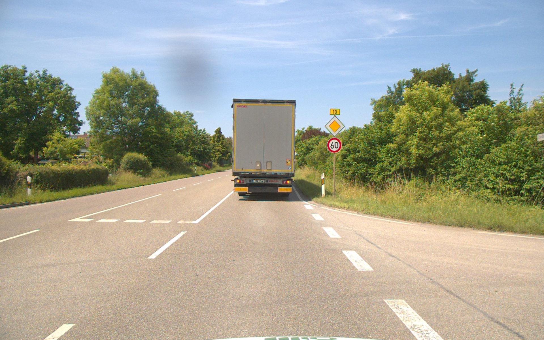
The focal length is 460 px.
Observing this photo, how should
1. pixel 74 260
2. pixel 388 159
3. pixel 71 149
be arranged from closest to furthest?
pixel 74 260, pixel 388 159, pixel 71 149

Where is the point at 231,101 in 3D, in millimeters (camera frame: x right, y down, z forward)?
(-1764, -2481, 18037)

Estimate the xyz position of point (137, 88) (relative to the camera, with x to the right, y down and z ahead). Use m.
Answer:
(-14.40, -7.75, 47.45)

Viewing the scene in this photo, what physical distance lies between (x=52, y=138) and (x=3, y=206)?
177 ft

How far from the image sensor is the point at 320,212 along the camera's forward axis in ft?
47.9

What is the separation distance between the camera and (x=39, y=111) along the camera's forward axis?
73.0 metres

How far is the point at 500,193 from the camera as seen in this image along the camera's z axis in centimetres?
1784

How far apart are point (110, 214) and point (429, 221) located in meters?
9.00

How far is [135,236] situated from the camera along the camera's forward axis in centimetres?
962

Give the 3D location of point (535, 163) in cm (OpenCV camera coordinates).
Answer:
(950, -13, 1678)

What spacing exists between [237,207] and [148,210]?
2.98 meters

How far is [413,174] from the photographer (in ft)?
73.9

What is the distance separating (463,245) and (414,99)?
1416 cm

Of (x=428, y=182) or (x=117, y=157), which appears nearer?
(x=428, y=182)

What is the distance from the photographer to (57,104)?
218ft

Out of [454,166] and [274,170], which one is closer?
[274,170]

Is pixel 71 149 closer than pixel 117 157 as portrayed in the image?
No

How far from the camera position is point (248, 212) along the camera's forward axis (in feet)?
46.9

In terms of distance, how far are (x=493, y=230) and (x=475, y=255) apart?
3.22 m

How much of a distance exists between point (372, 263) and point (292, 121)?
11.1 m

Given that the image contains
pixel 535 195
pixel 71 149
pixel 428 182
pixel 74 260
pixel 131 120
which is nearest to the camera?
pixel 74 260

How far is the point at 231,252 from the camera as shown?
7.97m

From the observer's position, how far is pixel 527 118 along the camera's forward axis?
15533 millimetres
